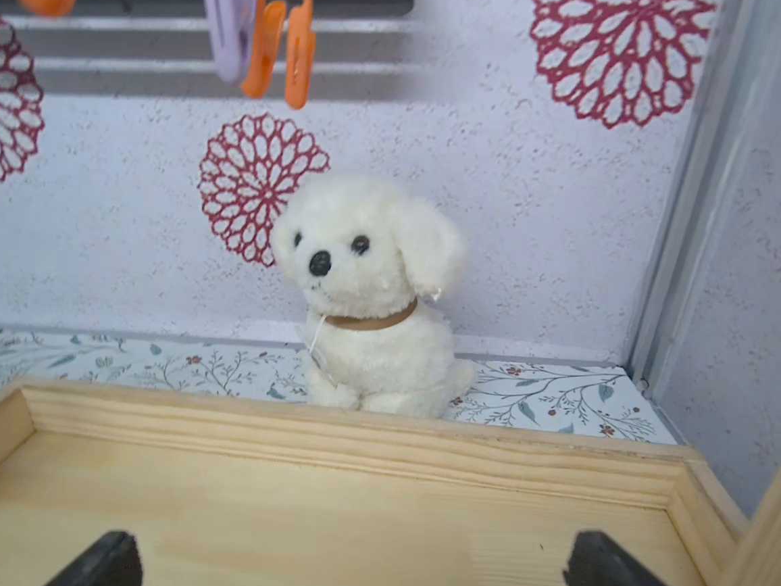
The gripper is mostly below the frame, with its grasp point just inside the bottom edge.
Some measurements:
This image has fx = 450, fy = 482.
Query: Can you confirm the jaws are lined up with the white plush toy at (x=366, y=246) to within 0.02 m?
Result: nope
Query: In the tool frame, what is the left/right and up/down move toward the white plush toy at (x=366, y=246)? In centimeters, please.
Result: right 1 / down 3
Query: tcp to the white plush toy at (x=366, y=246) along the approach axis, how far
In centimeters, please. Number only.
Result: 26
